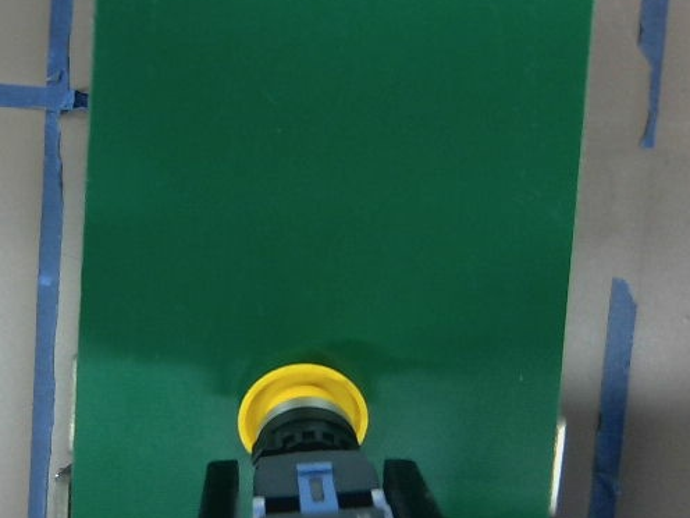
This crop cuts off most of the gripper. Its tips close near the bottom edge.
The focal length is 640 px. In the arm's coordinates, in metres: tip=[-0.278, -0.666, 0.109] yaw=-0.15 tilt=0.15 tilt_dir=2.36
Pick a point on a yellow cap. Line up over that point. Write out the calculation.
Yellow cap: at (298, 380)
Going straight down, the gripper lands at: (309, 502)
Gap right in the picture ≈ -0.005 m
Gap up in the picture ≈ 0.025 m
Picture right, in the arm's axes = (cos(yaw), sin(yaw)) = (cos(-0.15), sin(-0.15)) = (0.989, -0.149)
Picture up, in the arm's axes = (-sin(yaw), cos(yaw)) = (0.149, 0.989)
Move = gap right × picture right + gap up × picture up = -0.005 × (0.989, -0.149) + 0.025 × (0.149, 0.989) = (-0.001, 0.025) m
New position = tip + move = (-0.278, -0.666) + (-0.001, 0.025) = (-0.279, -0.641) m
Length of the move = √((-0.001)² + 0.025²) = 0.025 m
Lined up already (within 0.02 m)? 0.025 ≥ 0.02, so no
